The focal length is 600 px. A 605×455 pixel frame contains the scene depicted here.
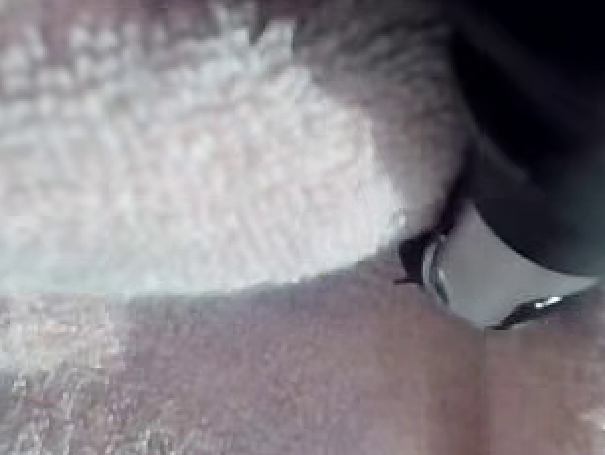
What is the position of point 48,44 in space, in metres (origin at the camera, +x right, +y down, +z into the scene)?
(-0.030, -0.022, 0.075)

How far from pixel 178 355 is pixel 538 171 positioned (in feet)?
0.287

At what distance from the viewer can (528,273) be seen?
7.5cm

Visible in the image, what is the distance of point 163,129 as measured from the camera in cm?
8.0

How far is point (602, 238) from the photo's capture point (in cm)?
7.0

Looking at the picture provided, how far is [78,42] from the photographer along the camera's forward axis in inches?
2.96

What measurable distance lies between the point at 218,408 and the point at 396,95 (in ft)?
0.263

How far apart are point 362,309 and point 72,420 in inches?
2.55

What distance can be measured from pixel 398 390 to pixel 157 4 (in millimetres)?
83

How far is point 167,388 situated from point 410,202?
0.074 metres

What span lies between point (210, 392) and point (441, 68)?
0.084 meters

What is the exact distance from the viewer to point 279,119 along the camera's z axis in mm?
80

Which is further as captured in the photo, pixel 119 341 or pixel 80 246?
pixel 119 341

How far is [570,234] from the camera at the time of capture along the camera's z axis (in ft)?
0.231

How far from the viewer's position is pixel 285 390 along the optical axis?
0.414ft

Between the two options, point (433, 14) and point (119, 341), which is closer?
point (433, 14)

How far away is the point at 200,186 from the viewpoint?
84 mm

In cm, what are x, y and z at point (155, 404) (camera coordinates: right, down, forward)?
(-3.0, 3.6, 13.2)

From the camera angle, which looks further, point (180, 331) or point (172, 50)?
point (180, 331)

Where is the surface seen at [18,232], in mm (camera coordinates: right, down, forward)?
(-38, 0, 88)

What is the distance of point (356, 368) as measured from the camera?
0.122m
